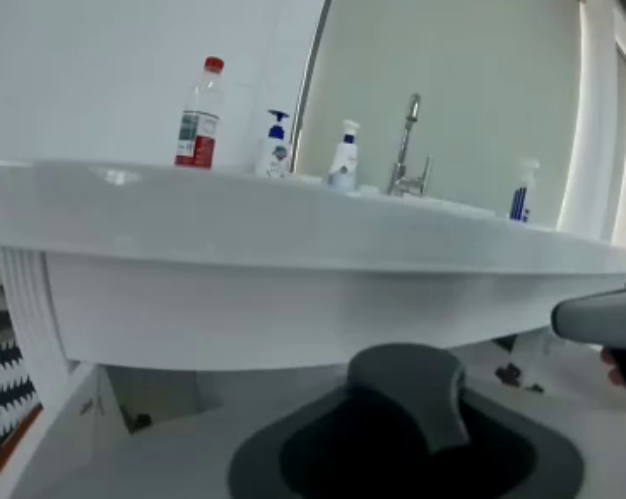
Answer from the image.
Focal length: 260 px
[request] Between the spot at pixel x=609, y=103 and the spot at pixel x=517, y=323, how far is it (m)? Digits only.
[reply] 1.798
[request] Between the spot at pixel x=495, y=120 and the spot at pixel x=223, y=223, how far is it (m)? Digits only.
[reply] 1.176
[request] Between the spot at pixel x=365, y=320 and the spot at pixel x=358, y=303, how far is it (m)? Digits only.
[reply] 0.018
